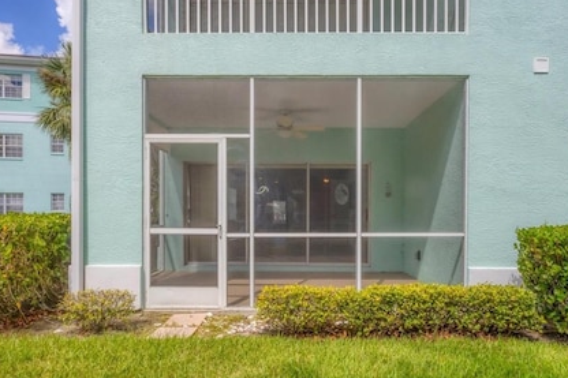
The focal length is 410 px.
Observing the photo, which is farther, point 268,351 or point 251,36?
point 251,36

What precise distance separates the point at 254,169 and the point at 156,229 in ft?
5.39

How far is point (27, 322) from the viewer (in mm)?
5313

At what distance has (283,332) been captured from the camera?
15.8ft

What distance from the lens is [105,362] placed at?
3.87m

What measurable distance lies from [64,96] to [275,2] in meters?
11.8

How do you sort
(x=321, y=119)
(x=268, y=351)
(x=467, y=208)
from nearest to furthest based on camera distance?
(x=268, y=351) < (x=467, y=208) < (x=321, y=119)

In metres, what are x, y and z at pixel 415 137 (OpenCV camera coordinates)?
(2.51, -0.98, 7.69)

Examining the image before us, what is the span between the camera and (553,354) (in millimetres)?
3917

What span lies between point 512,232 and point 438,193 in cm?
142

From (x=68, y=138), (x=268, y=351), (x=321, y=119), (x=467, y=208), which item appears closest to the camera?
(x=268, y=351)

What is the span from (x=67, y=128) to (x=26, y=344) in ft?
40.8

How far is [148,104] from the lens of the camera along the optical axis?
238 inches

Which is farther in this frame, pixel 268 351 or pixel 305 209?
pixel 305 209

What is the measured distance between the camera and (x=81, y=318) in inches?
191

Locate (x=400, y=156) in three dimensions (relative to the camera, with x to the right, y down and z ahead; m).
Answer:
(2.38, -0.66, 8.25)

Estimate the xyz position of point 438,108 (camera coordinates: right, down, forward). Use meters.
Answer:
(2.55, -1.32, 6.65)

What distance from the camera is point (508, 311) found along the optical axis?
4.50 m

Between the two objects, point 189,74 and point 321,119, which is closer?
point 189,74

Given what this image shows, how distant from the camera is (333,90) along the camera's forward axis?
630 centimetres

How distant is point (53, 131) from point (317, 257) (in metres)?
12.4

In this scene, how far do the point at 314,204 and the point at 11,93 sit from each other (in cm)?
1838

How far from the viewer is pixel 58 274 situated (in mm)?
5622
